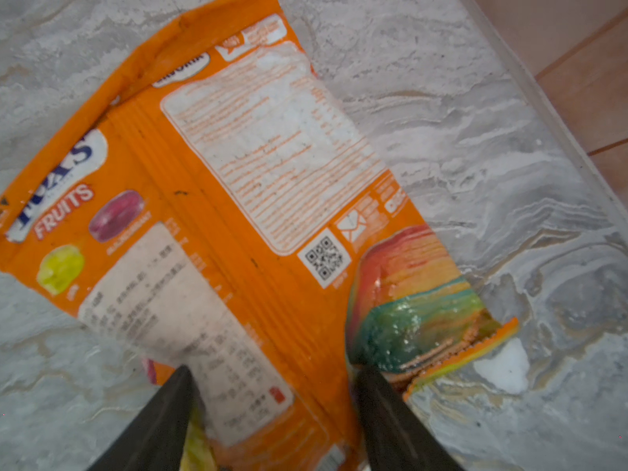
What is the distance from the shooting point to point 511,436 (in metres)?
0.12

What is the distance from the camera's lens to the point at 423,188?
12.2cm

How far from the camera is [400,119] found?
124 millimetres

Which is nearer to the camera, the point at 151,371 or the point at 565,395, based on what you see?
the point at 151,371

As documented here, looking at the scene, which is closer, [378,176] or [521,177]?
[378,176]

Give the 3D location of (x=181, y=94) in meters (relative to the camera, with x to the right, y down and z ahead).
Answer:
(-0.048, -0.048, 0.088)

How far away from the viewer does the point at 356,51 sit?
12.4cm

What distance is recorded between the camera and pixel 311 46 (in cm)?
12.2

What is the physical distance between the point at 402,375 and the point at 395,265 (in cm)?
3.4

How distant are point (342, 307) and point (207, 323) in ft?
0.15

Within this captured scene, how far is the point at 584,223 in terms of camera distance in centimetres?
13.0

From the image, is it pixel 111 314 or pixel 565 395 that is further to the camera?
pixel 565 395

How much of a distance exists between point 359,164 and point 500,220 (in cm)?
6.9

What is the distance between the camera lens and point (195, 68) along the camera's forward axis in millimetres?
92

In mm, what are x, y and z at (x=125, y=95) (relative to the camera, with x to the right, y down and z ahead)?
(-71, -50, 88)

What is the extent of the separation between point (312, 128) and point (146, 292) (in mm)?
78

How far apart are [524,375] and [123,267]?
15.6 centimetres

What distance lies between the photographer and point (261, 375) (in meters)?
0.08

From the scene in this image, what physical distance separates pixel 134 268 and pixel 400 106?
124mm

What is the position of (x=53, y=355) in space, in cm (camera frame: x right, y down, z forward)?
(-10.9, 4.7, 9.5)

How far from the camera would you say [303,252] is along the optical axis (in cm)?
8.9
